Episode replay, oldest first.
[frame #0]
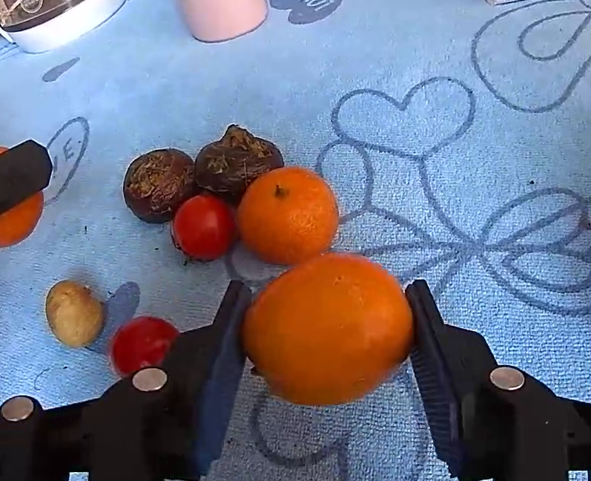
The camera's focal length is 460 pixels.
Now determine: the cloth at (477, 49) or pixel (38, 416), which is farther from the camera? cloth at (477, 49)
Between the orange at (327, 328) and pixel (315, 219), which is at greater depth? pixel (315, 219)
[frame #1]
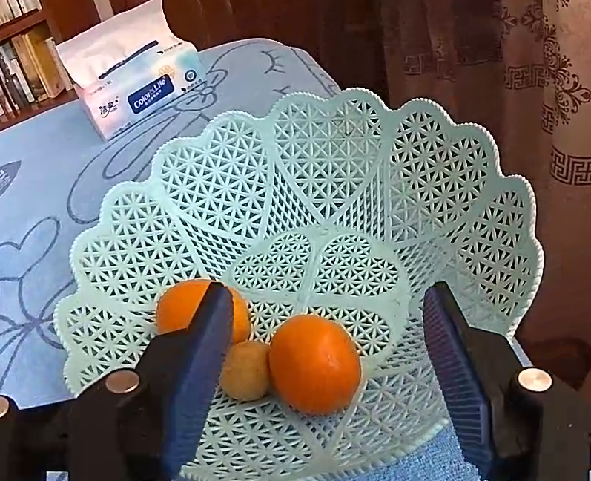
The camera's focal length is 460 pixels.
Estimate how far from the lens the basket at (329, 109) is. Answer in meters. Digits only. 0.257
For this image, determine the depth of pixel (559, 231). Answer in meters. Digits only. 0.615
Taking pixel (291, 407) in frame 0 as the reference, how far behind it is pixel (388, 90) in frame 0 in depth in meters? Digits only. 0.083
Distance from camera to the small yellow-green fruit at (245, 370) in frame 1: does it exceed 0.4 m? no
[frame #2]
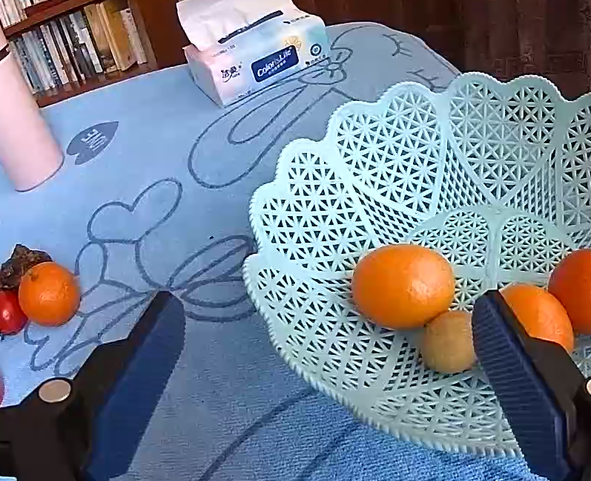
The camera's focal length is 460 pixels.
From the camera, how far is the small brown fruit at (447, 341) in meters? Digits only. 0.169
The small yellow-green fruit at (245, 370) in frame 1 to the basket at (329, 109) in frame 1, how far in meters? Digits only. 0.155
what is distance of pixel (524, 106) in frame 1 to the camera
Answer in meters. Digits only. 0.772
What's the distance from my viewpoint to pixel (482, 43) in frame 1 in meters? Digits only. 0.774
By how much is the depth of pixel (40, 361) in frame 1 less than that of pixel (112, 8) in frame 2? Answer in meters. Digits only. 0.811
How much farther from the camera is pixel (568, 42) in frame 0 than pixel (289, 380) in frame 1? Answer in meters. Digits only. 0.069
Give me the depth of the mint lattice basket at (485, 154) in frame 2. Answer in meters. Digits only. 0.247
